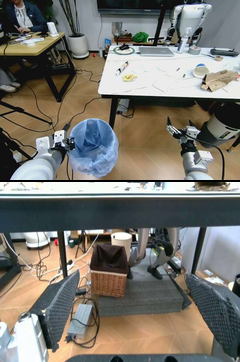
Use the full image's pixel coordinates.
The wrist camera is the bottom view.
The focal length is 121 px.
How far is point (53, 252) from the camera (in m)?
2.106
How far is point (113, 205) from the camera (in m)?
0.198
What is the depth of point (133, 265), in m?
1.222
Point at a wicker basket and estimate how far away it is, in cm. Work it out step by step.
Location: (109, 275)
Edges: (91, 282), (125, 286)
Apparent size = √((125 - 91)² + (286 - 282)²) = 34 px
Actual size ≈ 29.0 cm
Depth = focal length × actual size / apparent size = 121 × 29.0 / 34 = 103.2 cm
